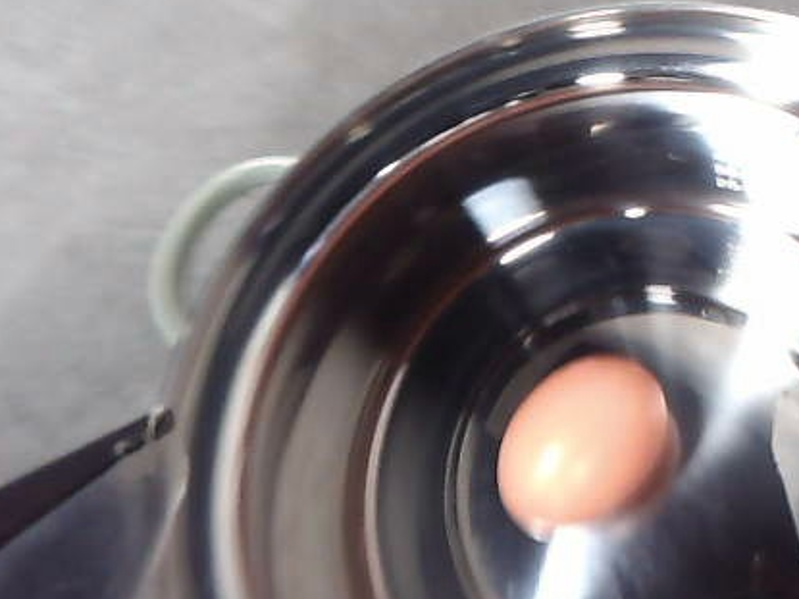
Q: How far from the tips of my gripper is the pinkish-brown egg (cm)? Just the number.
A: 13
